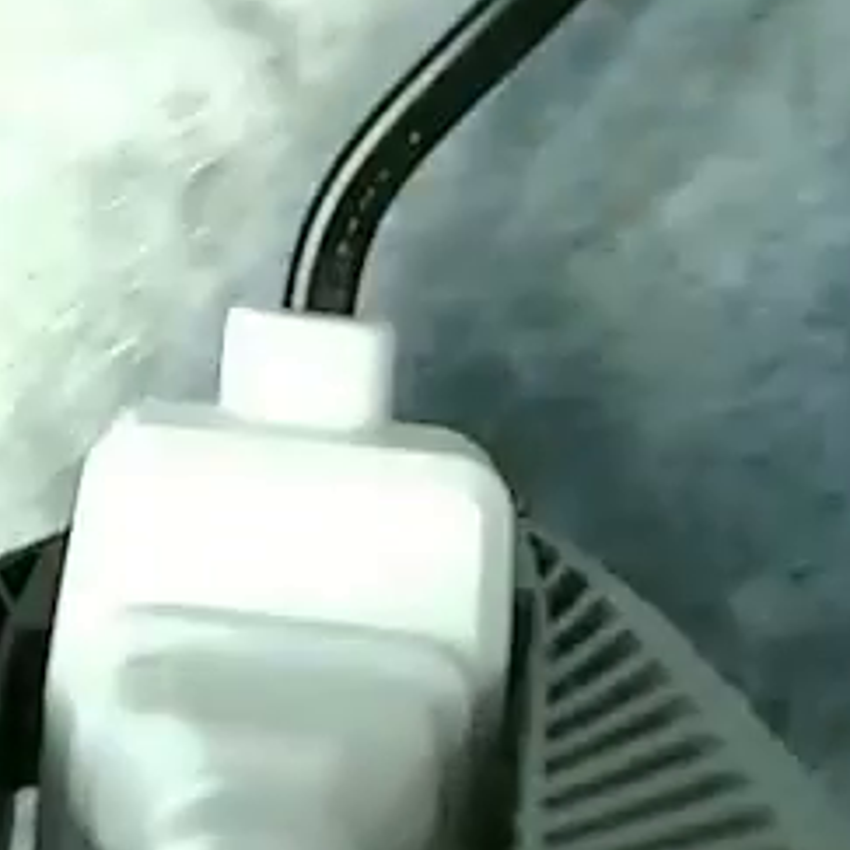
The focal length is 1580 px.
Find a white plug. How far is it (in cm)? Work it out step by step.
Location: (285, 610)
Opposite edges: (51, 670), (477, 731)
Size in the image = sqrt((477 - 51)^2 + (731 - 670)^2) = 430 px
Physical size: about 2.8 cm
Distance = focal length * physical size / size in the image = 1580 * 2.8 / 430 = 10.3 cm
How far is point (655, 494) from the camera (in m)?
0.14
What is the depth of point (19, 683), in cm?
11.3
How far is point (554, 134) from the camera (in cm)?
12.3
